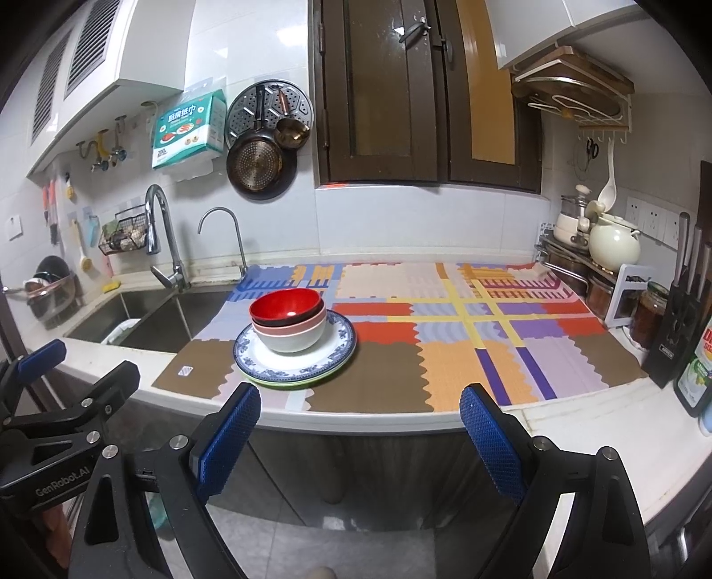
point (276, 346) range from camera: 41.1 cm
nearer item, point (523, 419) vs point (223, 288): point (523, 419)
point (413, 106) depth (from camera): 58.4 cm
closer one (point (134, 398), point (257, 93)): point (134, 398)
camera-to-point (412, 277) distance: 73.5 cm
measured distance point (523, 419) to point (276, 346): 38.0 cm
